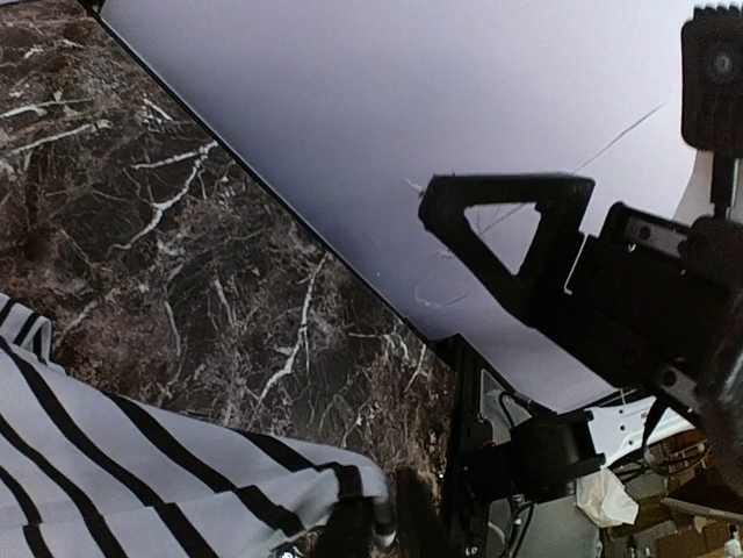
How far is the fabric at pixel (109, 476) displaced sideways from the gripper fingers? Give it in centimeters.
12.7 centimeters to the left, more or less.

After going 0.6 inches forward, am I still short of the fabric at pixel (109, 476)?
yes

